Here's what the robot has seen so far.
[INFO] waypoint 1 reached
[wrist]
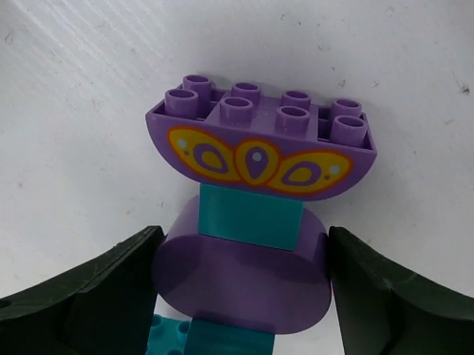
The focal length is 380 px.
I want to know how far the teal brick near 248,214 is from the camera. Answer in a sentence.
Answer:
Along the camera's viewing axis, the teal brick near 248,214 is 11.3cm out.
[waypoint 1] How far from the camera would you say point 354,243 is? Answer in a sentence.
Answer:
Point 354,243 has a depth from the camera of 11.8cm.
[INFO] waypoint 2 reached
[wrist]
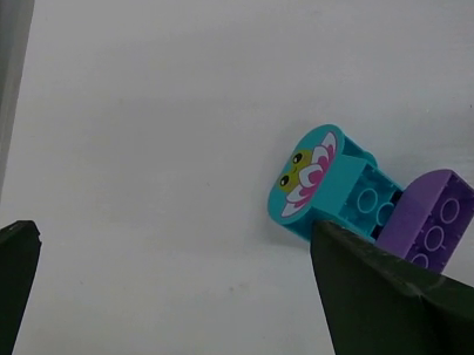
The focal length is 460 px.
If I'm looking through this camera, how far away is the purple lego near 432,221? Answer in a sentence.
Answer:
From where the picture was taken, the purple lego near 432,221 is about 23.7cm away.
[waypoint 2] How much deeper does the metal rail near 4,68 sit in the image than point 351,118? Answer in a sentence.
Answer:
From the viewpoint, the metal rail near 4,68 is farther than point 351,118 by approximately 11.1cm.
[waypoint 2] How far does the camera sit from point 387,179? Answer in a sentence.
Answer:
The z-distance from the camera to point 387,179 is 23.8cm.
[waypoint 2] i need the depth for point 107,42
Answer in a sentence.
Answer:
The range from the camera to point 107,42 is 36.6cm.
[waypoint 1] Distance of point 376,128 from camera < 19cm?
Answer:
Yep
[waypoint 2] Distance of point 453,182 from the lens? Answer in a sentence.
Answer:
The z-distance from the camera to point 453,182 is 23.3cm.
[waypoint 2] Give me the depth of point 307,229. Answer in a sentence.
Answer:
The scene depth at point 307,229 is 25.5cm.
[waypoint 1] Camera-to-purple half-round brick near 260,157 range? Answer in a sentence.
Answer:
The camera is separated from the purple half-round brick near 260,157 by 10.0cm.
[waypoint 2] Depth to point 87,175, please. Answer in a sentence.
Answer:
In camera coordinates, point 87,175 has a depth of 34.1cm.
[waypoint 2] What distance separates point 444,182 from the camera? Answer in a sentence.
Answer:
Measured from the camera, point 444,182 is 23.0cm away.
